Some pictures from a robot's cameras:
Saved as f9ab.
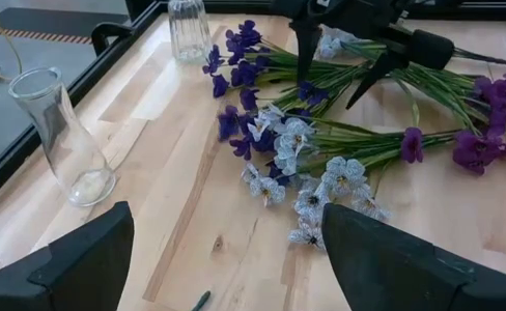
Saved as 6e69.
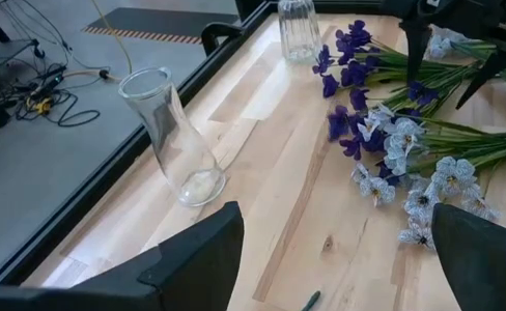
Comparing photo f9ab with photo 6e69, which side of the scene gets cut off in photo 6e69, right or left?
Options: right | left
right
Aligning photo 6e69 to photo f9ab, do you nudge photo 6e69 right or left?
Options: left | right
left
